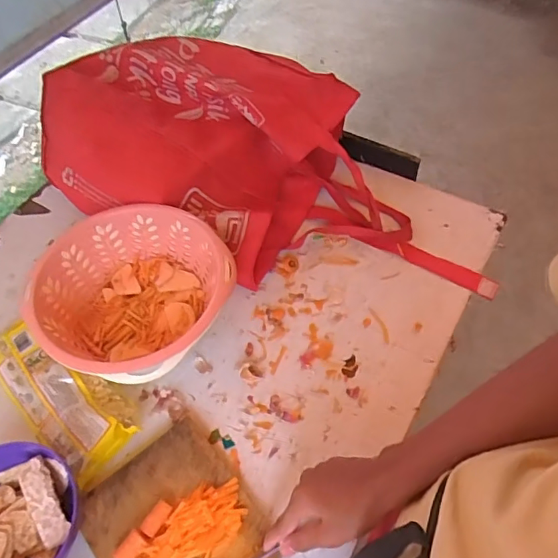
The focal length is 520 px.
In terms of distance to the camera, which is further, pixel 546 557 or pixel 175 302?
pixel 175 302

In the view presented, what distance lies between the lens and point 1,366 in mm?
651

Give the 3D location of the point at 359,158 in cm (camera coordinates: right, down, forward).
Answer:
(13.9, -20.7, 89.1)

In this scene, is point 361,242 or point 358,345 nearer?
point 358,345

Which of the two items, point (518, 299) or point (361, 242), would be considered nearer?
point (361, 242)

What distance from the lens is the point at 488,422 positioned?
41.4 centimetres

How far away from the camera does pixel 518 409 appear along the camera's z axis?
0.400m

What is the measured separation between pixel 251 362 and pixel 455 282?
312 mm

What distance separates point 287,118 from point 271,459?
1.564 feet

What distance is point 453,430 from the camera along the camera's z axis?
43.4 centimetres

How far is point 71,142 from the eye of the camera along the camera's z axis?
0.737 metres

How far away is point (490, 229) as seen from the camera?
2.630 feet

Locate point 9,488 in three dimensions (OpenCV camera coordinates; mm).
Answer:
(-299, 233, 574)

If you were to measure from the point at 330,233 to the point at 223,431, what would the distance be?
0.332 meters

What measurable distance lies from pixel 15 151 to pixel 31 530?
2.170 meters

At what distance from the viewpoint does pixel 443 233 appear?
2.628ft

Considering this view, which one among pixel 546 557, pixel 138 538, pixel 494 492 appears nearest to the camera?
pixel 546 557

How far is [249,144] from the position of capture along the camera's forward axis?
0.755m

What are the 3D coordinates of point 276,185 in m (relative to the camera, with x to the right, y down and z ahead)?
(-0.004, -0.142, 0.785)

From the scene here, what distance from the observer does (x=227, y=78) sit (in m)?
0.817

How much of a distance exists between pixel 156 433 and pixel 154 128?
407mm

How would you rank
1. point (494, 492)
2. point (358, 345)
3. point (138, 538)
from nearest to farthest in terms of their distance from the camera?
point (494, 492) → point (138, 538) → point (358, 345)

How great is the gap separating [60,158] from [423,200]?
1.859 feet
